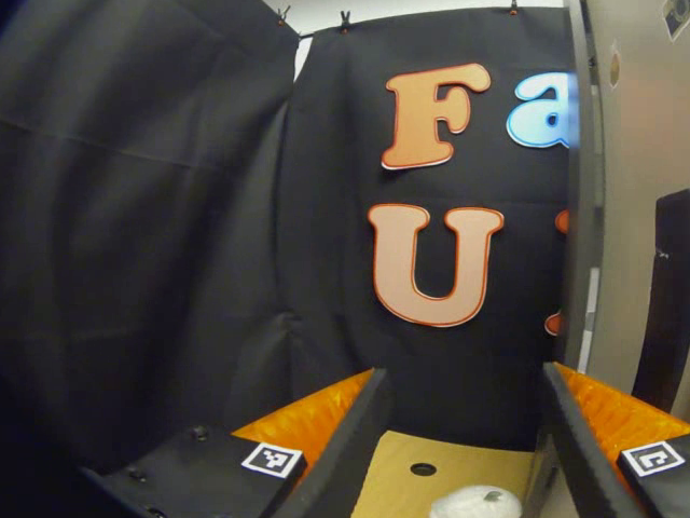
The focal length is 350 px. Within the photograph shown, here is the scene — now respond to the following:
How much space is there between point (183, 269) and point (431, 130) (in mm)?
776

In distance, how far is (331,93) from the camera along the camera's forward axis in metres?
1.025

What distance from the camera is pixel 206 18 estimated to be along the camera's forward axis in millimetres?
644

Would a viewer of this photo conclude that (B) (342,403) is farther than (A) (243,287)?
No

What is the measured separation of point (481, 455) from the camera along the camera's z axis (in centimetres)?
81.9

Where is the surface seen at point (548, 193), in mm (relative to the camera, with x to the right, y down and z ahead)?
(504, -182, 740)

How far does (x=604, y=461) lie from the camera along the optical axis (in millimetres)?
61

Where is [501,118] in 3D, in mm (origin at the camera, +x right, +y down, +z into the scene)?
(406, -434, 787)

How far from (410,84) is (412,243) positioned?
553mm

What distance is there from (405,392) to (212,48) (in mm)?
1240

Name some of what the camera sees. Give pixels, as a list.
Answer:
- wooden floor (402, 489)

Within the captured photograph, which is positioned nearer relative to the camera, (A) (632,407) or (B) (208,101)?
(A) (632,407)

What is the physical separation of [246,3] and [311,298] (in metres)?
1.031

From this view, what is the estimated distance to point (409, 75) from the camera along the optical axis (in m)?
0.922

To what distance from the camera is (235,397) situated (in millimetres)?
839

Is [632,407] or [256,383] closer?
[632,407]

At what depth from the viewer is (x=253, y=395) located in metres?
0.887

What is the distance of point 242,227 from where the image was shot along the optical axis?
2.939 feet
